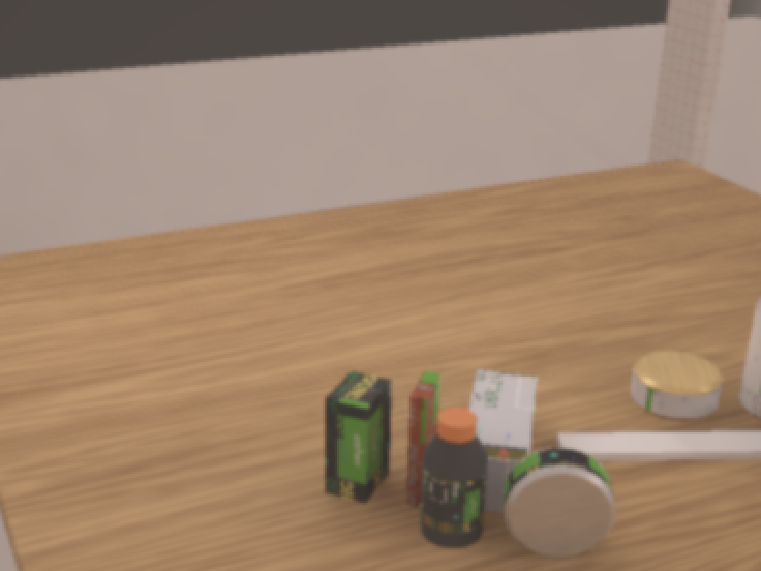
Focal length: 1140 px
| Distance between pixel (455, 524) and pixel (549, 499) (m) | 0.077 |
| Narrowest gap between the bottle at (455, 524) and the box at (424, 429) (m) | 0.011 |
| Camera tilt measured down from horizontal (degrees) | 24 |
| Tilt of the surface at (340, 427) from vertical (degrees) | 0 |
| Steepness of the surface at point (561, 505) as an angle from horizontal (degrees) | 90 |
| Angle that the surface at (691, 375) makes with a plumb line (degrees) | 90 |
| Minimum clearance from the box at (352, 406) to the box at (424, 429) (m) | 0.026 |
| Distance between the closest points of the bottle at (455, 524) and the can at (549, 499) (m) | 0.014 |
